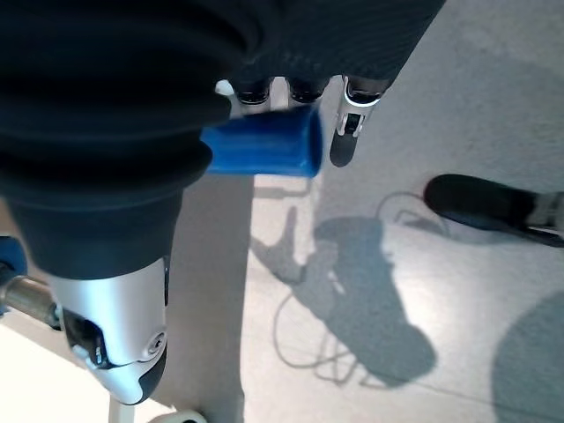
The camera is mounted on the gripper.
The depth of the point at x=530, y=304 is 42.9cm.
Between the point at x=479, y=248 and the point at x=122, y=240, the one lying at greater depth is the point at x=479, y=248.
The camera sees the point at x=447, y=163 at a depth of 46.9cm.
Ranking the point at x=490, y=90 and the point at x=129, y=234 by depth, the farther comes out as the point at x=490, y=90.
